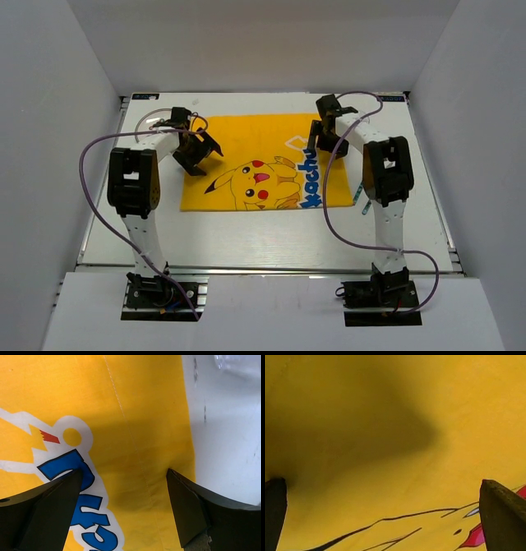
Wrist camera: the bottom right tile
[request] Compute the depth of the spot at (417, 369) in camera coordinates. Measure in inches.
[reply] 5.2in
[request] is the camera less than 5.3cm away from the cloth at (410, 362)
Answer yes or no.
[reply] no
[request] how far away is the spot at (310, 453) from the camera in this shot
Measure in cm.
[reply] 13.8cm
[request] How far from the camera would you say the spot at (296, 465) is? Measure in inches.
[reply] 5.5in
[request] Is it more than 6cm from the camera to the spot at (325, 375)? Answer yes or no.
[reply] yes
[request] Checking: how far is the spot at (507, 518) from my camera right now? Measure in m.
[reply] 0.112m
